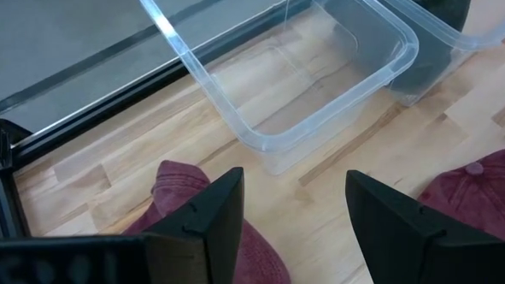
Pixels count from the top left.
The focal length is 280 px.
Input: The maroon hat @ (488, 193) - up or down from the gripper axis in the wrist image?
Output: down
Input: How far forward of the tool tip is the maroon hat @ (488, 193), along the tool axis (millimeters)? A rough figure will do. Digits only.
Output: 170
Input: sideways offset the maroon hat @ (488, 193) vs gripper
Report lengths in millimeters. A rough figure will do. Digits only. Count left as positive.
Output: -231
